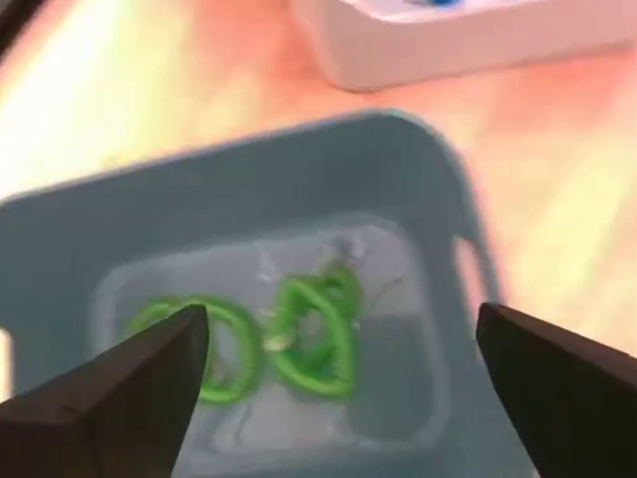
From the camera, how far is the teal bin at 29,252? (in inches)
7.5

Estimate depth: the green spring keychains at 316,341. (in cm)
21.1

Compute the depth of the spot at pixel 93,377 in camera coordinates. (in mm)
67

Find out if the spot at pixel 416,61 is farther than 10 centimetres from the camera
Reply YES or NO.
YES

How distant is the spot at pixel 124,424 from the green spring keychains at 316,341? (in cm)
14.9

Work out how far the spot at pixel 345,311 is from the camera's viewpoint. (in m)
0.214

